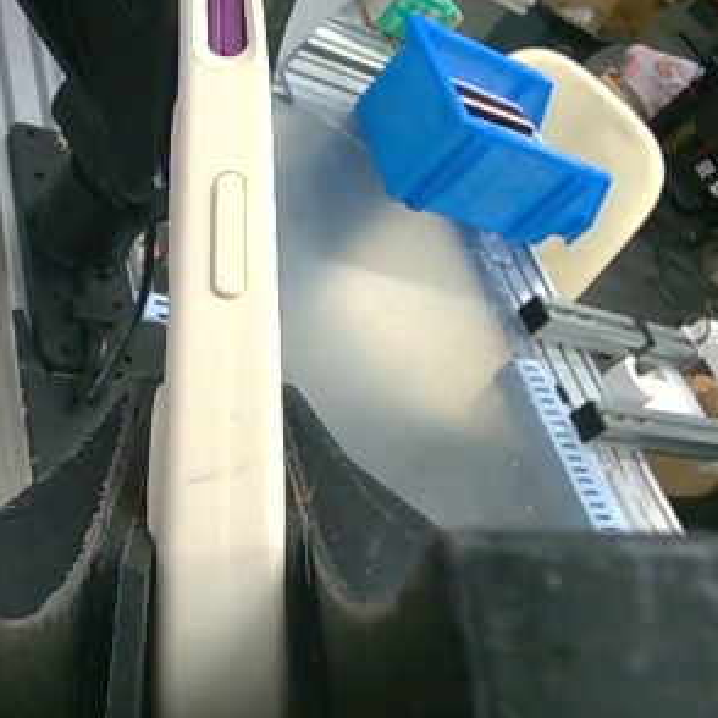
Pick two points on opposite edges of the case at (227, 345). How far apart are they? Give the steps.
True size ≈ 1.1 cm
Edges: (167, 346), (279, 345)
Size in pixels = √((279 − 167)² + (346 − 345)²) = 112 px
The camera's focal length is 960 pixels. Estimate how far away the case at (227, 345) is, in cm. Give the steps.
Distance from the camera = focal length × true size ÷ size in pixels = 960 × 1.1 ÷ 112 = 9.4 cm
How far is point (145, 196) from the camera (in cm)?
21.3
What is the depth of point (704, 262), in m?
3.83
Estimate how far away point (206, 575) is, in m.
0.08
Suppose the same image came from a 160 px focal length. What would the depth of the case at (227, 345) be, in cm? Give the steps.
Distance from the camera = focal length × true size ÷ size in pixels = 160 × 1.1 ÷ 112 = 1.6 cm
